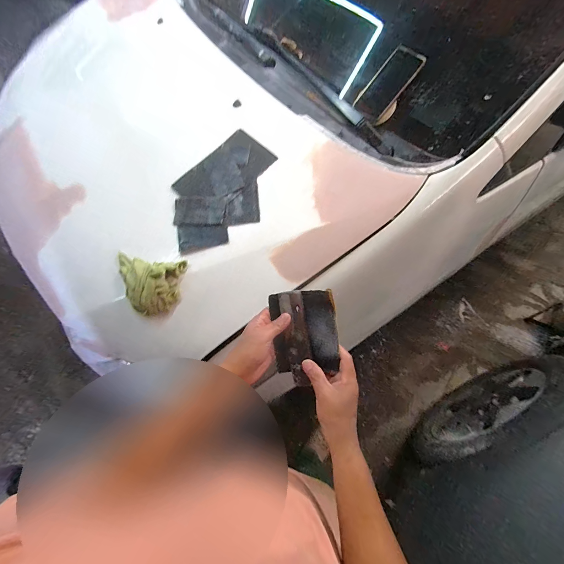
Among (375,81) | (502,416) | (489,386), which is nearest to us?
(375,81)

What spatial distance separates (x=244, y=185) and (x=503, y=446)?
1.050m

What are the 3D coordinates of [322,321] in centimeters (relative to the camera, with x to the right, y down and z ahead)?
(6.5, 6.3, 45.5)

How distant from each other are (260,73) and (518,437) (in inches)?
50.75

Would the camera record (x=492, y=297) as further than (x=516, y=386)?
Yes

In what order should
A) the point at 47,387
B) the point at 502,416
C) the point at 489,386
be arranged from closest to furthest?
the point at 502,416
the point at 489,386
the point at 47,387

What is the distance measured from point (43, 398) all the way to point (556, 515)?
200.7cm

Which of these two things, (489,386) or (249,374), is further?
(489,386)

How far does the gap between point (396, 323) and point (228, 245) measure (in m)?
1.424

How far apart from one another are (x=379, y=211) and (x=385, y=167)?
11.1 cm

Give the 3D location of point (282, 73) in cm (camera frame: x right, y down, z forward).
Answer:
(0.0, -58.2, 78.8)

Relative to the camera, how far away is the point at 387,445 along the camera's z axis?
140.7 centimetres

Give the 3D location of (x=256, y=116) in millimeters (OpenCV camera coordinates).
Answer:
(-64, -423, 724)

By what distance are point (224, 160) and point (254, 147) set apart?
0.081m

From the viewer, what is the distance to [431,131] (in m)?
0.664

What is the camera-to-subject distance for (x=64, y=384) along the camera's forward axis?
1.517 metres

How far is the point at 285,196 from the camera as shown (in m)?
0.635

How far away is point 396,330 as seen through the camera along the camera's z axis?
5.622ft

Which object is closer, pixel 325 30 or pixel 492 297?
pixel 325 30

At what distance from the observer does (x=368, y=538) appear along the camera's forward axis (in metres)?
0.357

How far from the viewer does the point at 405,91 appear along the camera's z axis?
679 mm

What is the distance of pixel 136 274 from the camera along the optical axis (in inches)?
22.77

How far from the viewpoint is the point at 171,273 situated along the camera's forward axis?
1.965 feet
